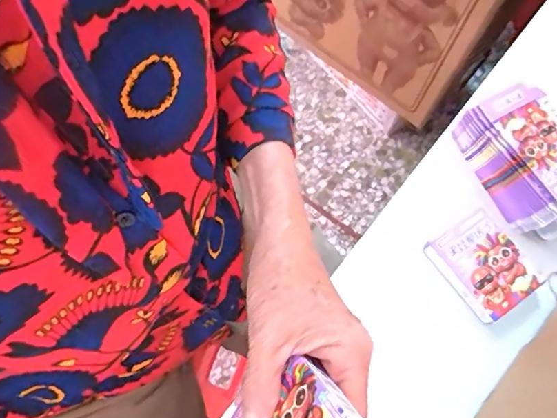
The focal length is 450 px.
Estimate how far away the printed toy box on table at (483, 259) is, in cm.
42.1
